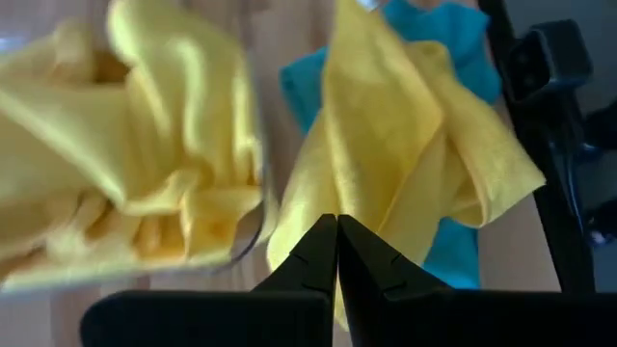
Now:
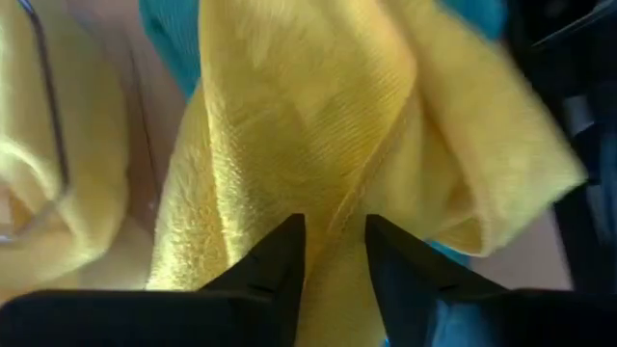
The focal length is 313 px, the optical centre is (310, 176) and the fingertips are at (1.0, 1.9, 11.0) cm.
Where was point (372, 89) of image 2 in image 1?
[418, 126]
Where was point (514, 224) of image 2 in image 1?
[500, 206]
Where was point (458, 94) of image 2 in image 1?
[466, 130]
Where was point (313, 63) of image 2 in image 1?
[384, 107]
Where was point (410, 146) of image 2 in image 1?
[437, 158]
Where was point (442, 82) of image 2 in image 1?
[457, 122]
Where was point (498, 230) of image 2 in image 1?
[491, 211]
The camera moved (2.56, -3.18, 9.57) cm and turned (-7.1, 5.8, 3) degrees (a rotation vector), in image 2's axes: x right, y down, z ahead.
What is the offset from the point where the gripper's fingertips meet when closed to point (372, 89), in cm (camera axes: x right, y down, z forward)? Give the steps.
Same point in image 1: (418, 126)
Lens distortion: small
Without the rotation = (418, 126) rotated by (7.1, -5.8, -3) degrees = (382, 82)
Shift in x = 382 - 372 = 10 px
Pixels from centre = 382 - 310 = 72 px
Depth = (focal length * move right - pixels from centre * move ahead) / shift = (313 * 2.56 - 72 * 9.57) / 10 = (801.28 - 689.04) / 10 = 112.24 / 10 = 11.2 cm
Right of the camera = (x - centre x) * depth / focal length = (372 - 310) * 11.2 / 313 = 2.2 cm
Down from the camera = (y - centre y) * depth / focal length = (89 - 176) * 11.2 / 313 = -3.1 cm
Offset = (right, down, depth) - fingertips = (2.2, -3.1, 11.2) - (1.0, 1.9, 11.0) = (1.2, -5.0, 0.2) cm
If I closed now, would that point be between the fingertips? no
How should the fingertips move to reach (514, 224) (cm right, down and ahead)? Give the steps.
Same point in image 1: (500, 206)
Lens distortion: small
Without the rotation = (500, 206) rotated by (7.1, -5.8, -3) degrees = (459, 158)
Shift in y = 158 - 224 = -66 px
Pixels from centre = 158 - 176 = -18 px
Depth = (focal length * move down - pixels from centre * move ahead) / shift = (313 * (-3.18) - (-18) * 9.57) / (-66) = (-995.34 - (-172.26)) / (-66) = -823.08 / (-66) = 12.5 cm
Right of the camera = (x - centre x) * depth / focal length = (514 - 310) * 12.5 / 313 = 8.1 cm
Down from the camera = (y - centre y) * depth / focal length = (224 - 176) * 12.5 / 313 = 1.9 cm
Offset = (right, down, depth) - fingertips = (8.1, 1.9, 12.5) - (1.0, 1.9, 11.0) = (7.1, 0.0, 1.5) cm
If I closed now, would that point be between the fingertips? no
